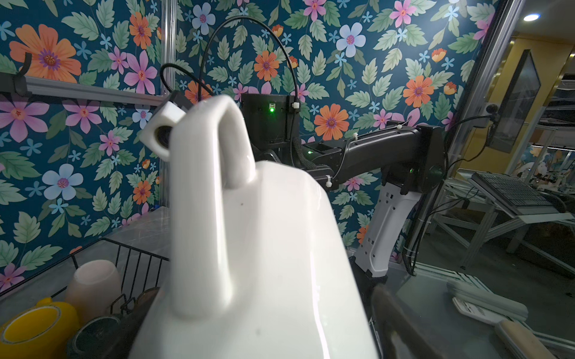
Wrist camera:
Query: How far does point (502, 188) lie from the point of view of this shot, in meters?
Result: 0.584 m
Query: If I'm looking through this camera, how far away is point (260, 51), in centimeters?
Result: 68.5 cm
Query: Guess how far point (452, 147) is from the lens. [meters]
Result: 0.642 m
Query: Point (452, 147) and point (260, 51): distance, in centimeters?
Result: 69.6 cm
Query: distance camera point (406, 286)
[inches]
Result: 26.2 in
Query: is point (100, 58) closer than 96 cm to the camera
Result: yes
